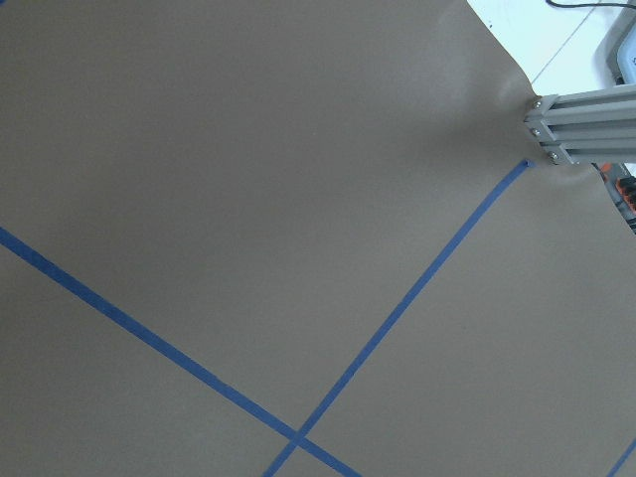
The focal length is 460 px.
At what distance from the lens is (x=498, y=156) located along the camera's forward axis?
17.66 inches

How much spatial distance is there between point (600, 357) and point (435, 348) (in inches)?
8.95

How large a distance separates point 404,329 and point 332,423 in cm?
11.4

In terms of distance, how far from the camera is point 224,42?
356 mm

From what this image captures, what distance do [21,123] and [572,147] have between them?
456 mm

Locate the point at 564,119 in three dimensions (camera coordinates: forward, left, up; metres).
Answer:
(0.404, -0.215, 0.106)

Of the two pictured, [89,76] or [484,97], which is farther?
[484,97]

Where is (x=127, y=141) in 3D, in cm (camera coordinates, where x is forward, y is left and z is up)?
(34.6, 14.3, 7.5)

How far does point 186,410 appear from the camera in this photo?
394 millimetres

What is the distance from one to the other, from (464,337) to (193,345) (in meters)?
0.269

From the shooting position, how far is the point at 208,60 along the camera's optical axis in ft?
1.163

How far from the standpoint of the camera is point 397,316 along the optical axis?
44.4 centimetres

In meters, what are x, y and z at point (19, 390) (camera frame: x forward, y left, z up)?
(0.350, 0.228, -0.113)

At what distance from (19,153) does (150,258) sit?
0.382 feet

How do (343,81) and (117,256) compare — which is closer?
(117,256)

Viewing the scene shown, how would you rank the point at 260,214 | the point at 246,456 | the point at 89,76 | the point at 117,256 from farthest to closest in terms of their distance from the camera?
1. the point at 246,456
2. the point at 260,214
3. the point at 117,256
4. the point at 89,76

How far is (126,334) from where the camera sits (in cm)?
36.8

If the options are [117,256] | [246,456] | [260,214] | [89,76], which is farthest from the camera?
[246,456]

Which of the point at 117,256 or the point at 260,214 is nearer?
the point at 117,256

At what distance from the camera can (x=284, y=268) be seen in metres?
0.401

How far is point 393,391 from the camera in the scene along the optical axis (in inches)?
17.97

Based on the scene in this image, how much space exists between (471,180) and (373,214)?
10.7 centimetres

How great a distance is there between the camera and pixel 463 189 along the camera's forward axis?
0.443m
